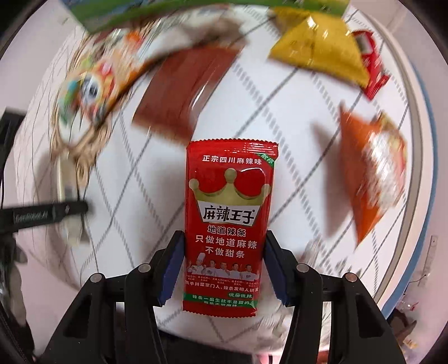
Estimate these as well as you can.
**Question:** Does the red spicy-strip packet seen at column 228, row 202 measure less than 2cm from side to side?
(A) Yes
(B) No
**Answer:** B

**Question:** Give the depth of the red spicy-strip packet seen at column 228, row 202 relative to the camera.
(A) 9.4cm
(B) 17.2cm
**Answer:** A

